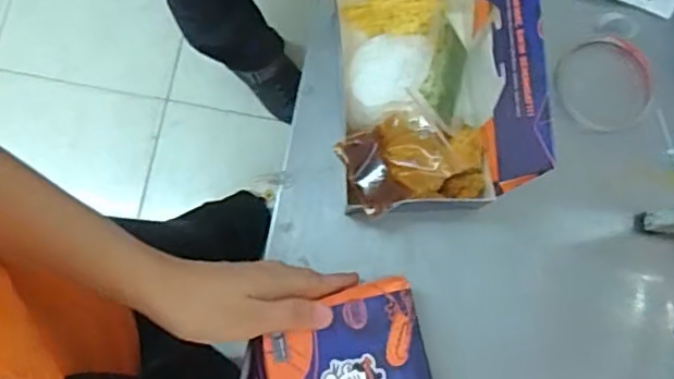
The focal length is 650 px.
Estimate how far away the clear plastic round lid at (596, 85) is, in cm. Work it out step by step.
Edges: (553, 85), (652, 85)
Actual size ~ 8.3 cm
Apparent size = 652 - 553 = 99 px
Distance from the camera = focal length * actual size / apparent size = 650 * 8.3 / 99 = 54.5 cm
